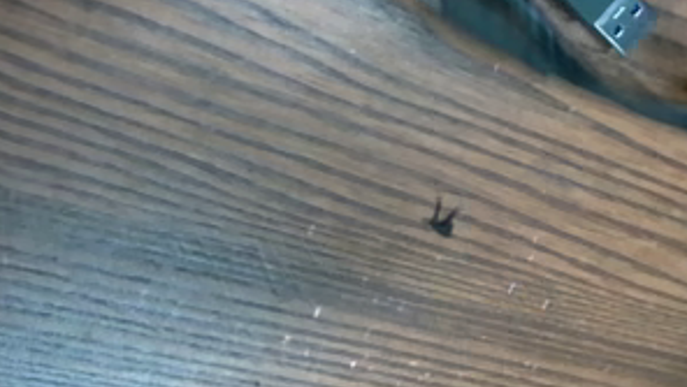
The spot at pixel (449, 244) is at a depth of 194 millimetres.
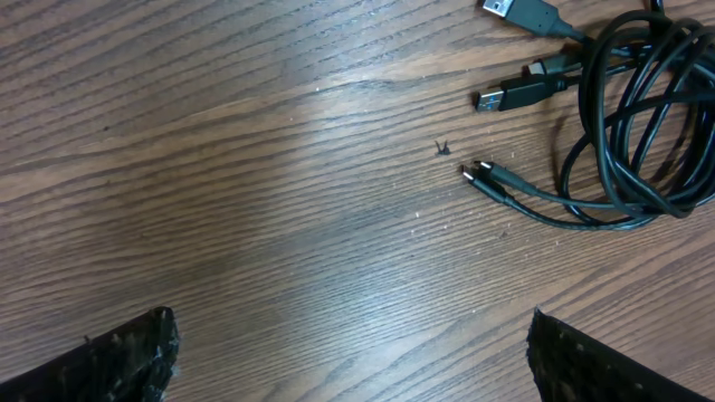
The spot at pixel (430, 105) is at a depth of 191 millimetres.
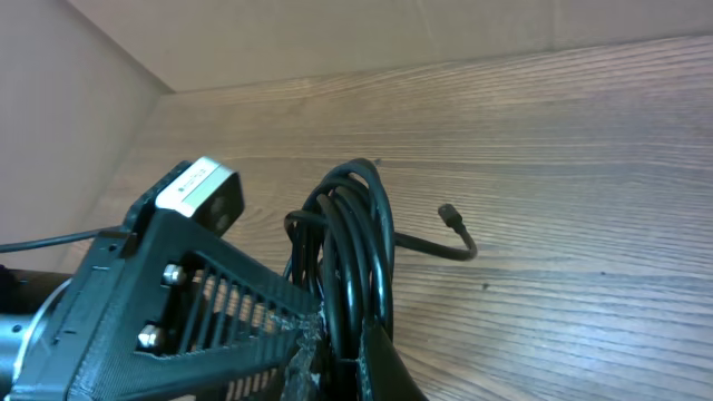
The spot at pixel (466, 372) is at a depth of 324 millimetres.
